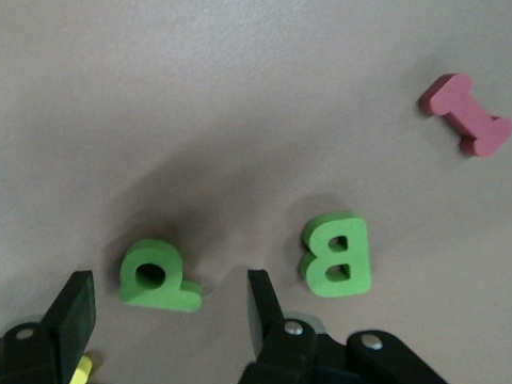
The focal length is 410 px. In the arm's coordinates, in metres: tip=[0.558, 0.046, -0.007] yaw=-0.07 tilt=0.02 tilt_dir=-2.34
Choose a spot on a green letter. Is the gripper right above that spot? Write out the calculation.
Green letter: at (156, 274)
Spot straight below the gripper: (170, 287)
Offset right in the picture ≈ -0.005 m
Offset up in the picture ≈ 0.006 m
Picture right, in the arm's axes = (cos(yaw), sin(yaw)) = (cos(-0.07), sin(-0.07)) = (0.998, -0.070)
Picture up, in the arm's axes = (-sin(yaw), cos(yaw)) = (0.070, 0.998)
Move = offset right × picture right + offset up × picture up = -0.005 × (0.998, -0.070) + 0.006 × (0.070, 0.998) = (-0.005, 0.006) m
Goal = tip + move = (0.558, 0.046) + (-0.005, 0.006) = (0.553, 0.052) m
Length of the move = √((-0.005)² + 0.006²) = 0.008 m
Lined up (within 0.02 m)? 0.008 < 0.02, so yes
